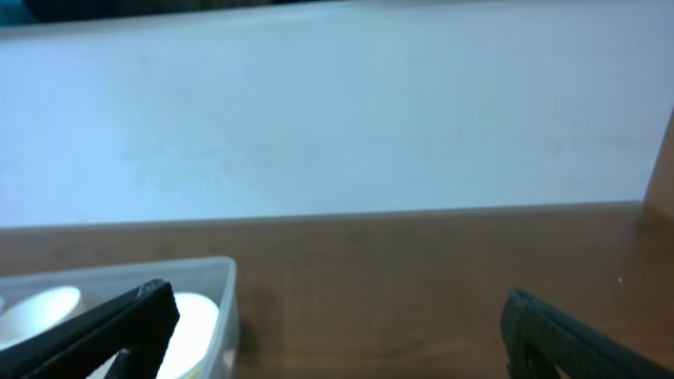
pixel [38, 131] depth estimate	0.617 m
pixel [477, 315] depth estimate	0.417 m
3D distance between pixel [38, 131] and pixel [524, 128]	0.874 m
